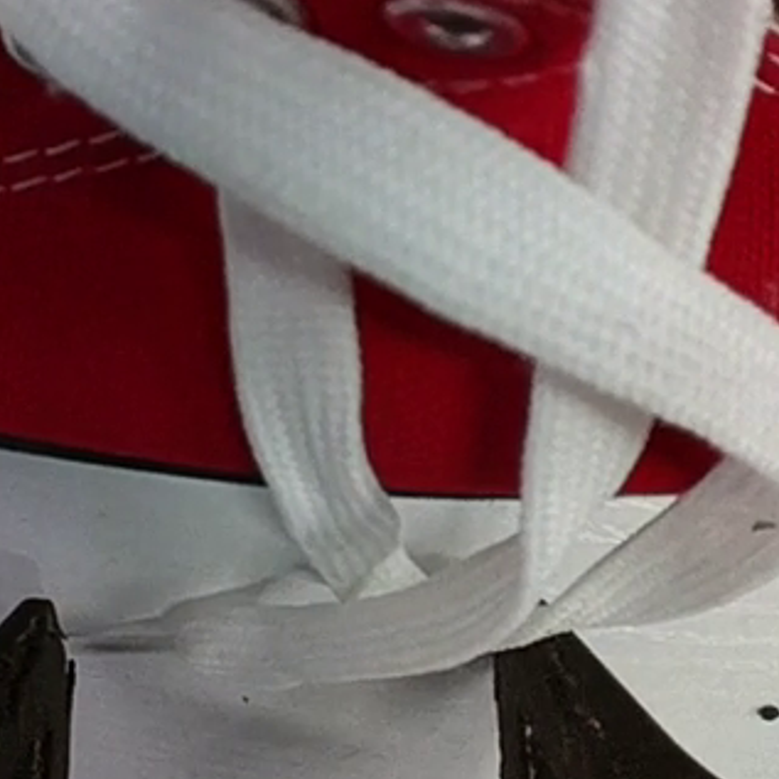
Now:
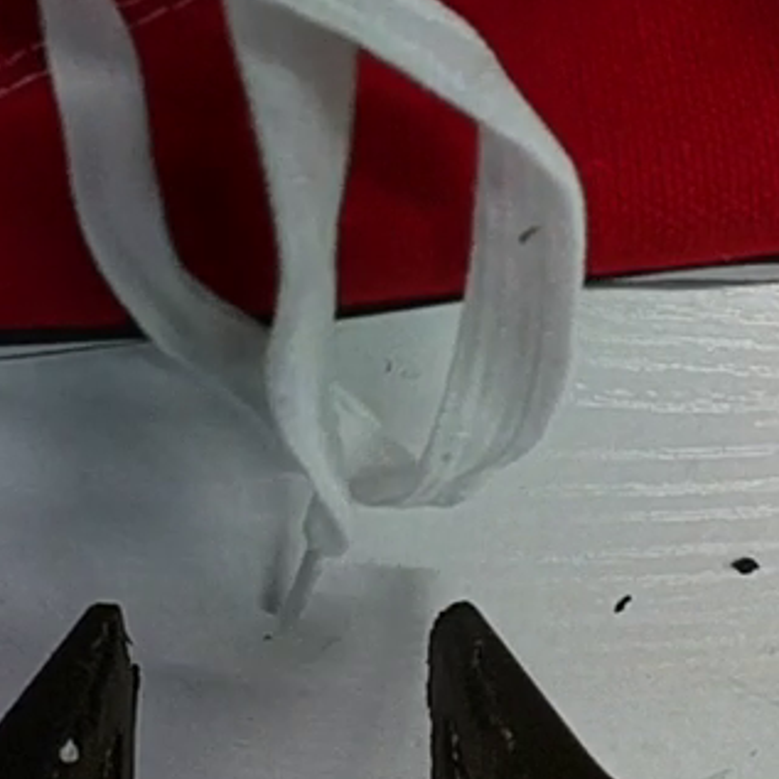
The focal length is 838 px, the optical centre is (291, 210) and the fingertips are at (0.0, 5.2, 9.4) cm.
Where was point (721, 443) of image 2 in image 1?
[776, 601]
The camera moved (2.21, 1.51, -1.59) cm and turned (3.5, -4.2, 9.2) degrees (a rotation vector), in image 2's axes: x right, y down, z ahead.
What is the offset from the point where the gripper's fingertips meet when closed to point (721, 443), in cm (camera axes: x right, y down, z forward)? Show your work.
Same point in image 1: (776, 601)
Lens distortion: too large to triangulate
Depth ≈ 9.9 cm
Right of the camera ≈ 5.7 cm
Down from the camera ≈ 3.1 cm
From the fingertips = (right, down, depth) - fingertips = (5.7, 3.1, 9.9) - (0.0, 5.2, 9.4) = (5.7, -2.1, 0.5) cm
Between the fingers? no
